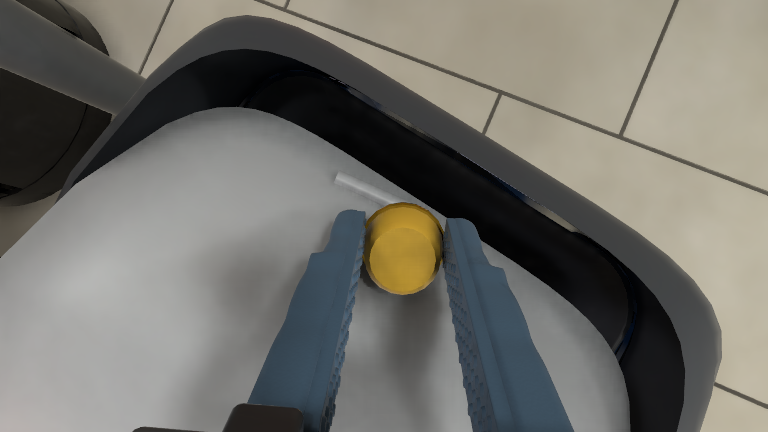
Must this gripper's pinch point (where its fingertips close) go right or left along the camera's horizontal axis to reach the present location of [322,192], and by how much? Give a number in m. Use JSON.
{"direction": "left", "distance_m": 0.037}

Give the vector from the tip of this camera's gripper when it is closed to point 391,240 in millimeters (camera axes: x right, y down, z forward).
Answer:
(-5, 2, -18)

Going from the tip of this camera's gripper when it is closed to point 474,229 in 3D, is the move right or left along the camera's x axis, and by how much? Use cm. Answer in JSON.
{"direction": "right", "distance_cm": 2.6}

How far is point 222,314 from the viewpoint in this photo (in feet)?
0.507

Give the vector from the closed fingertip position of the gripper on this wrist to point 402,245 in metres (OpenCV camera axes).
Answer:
(-0.001, 0.004, -0.018)

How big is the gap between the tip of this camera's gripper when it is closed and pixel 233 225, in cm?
7.0

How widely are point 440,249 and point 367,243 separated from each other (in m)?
0.027

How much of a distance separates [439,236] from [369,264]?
3.1 centimetres

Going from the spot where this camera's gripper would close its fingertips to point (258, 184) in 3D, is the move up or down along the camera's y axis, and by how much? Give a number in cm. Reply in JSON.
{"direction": "up", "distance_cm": 2.1}

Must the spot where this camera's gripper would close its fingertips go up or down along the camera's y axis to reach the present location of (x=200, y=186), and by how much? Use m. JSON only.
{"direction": "up", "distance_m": 0.019}

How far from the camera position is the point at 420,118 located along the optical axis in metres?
0.202

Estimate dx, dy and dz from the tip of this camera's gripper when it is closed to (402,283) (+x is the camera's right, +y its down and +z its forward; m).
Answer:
(-0.001, 0.018, -0.015)

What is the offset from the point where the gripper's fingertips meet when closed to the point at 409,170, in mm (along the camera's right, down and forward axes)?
(16, -49, 220)

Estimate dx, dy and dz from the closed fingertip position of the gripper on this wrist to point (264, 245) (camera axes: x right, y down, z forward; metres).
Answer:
(-0.057, 0.005, 0.002)

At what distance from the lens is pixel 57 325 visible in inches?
5.90

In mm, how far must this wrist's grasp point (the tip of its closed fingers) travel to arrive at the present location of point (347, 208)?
39

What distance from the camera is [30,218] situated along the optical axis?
0.742m

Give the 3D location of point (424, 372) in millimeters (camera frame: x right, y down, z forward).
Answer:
(15, 59, 158)

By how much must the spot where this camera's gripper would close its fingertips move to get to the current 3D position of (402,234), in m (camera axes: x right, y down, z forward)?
(-0.002, 0.000, -0.018)

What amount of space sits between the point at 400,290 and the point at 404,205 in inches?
1.42
